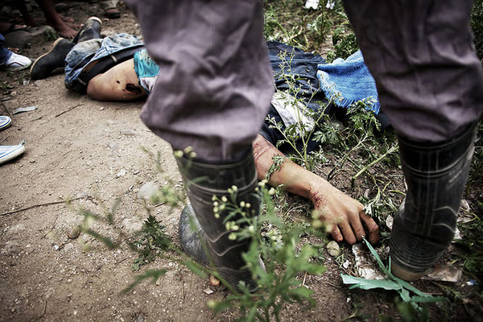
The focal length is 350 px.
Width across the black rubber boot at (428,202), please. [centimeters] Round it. Just about 10 centimeters.
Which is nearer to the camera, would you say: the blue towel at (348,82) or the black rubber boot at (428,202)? The black rubber boot is nearer.
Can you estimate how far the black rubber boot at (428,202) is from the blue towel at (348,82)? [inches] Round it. My estimate is 26 inches.
